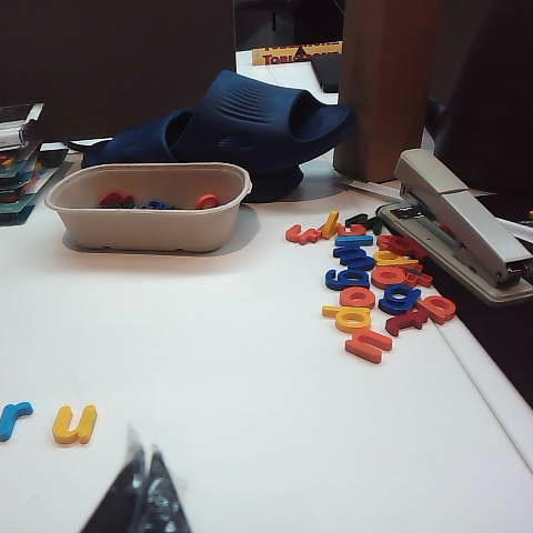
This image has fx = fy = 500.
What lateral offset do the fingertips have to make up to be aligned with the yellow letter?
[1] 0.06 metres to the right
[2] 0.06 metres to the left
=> 2
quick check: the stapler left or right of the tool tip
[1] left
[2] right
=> 2
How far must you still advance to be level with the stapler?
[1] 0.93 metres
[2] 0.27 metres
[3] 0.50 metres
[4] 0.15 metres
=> 2
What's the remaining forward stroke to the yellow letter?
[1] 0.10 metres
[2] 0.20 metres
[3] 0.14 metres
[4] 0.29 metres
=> 3
